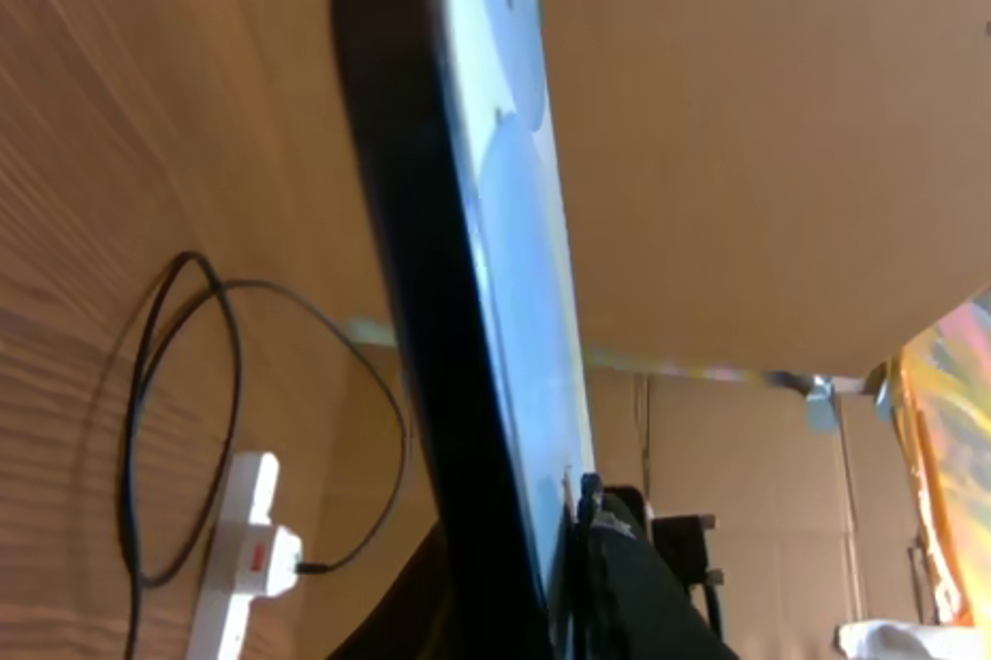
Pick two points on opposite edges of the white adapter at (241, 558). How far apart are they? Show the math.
Actual span ≈ 6.5 cm
Edges: (209, 551), (296, 571)
Span in pixels = sqrt((296 - 209)^2 + (571 - 551)^2) = 89 px
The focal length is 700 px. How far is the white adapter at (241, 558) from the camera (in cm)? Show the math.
Distance = focal length * actual span / span in pixels = 700 * 6.5 / 89 = 51.1 cm
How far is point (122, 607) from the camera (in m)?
0.390
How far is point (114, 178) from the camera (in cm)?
33.6
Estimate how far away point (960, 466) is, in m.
1.069
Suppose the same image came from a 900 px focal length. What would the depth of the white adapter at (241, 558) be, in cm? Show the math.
Distance = focal length * actual span / span in pixels = 900 * 6.5 / 89 = 65.7 cm
